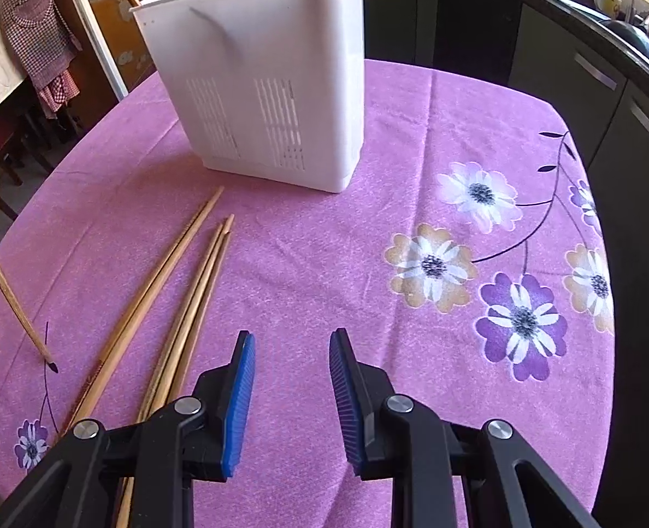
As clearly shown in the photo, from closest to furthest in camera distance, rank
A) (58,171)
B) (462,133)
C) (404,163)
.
1. (404,163)
2. (462,133)
3. (58,171)

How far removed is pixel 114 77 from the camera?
3.041ft

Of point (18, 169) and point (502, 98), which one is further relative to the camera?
point (18, 169)

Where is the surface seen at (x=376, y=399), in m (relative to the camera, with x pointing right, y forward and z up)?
(0.015, 0.085, -0.036)

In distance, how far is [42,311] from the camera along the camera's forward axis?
0.671 ft

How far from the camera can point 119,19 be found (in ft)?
2.958

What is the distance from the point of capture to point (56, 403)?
165 mm

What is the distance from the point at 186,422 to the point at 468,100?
15.05 inches

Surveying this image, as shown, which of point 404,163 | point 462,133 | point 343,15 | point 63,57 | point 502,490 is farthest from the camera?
point 63,57

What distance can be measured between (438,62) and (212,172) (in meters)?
1.418

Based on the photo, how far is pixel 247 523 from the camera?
0.134m

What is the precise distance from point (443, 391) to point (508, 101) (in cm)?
33.2

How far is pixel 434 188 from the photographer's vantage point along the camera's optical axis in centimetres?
24.5

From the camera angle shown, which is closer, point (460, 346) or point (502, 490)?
point (502, 490)

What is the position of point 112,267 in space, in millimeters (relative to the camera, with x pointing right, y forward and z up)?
(-164, 224, -3)

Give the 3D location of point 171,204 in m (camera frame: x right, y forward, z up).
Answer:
(-0.125, 0.254, 0.050)

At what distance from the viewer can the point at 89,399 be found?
165 millimetres

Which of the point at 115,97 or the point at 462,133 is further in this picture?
the point at 115,97

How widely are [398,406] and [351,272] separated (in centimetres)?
13.6

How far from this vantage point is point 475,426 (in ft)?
0.512

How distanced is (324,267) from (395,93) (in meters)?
0.228

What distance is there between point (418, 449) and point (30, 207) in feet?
1.413

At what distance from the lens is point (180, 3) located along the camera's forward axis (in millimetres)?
133
